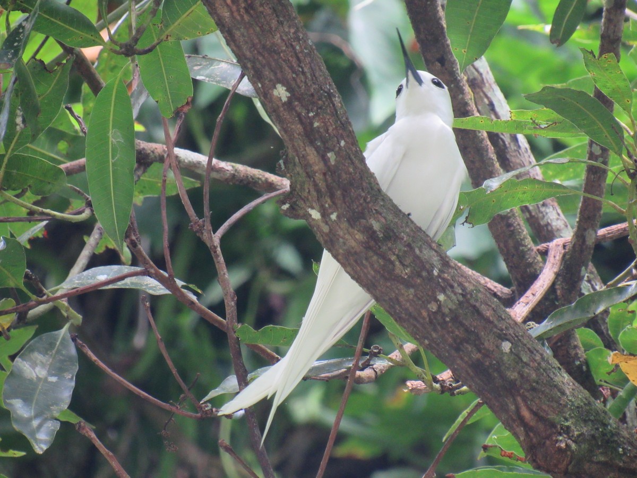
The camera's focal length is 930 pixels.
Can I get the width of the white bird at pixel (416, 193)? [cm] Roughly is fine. roughly 9 cm
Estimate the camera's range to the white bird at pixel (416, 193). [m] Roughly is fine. The white bird at pixel (416, 193) sits about 0.74 m away.
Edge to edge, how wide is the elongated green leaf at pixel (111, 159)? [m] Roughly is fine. The elongated green leaf at pixel (111, 159): about 0.03 m.
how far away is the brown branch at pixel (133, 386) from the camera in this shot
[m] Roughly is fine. Approximately 0.61 m.
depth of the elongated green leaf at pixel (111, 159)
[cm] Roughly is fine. 60 cm from the camera.
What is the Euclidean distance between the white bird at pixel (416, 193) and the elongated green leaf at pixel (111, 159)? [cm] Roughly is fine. The distance is about 25 cm.
